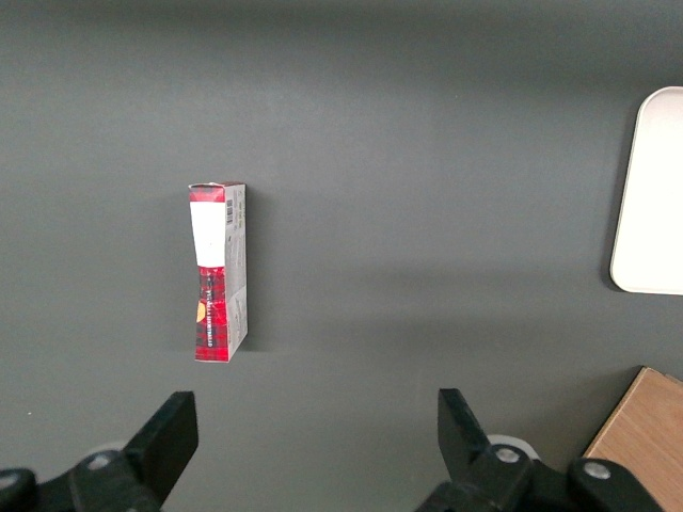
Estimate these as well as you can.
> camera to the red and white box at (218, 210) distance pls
About 427 mm.
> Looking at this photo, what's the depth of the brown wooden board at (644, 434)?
The brown wooden board at (644, 434) sits about 530 mm away.
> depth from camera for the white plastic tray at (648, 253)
Maybe 537 mm.
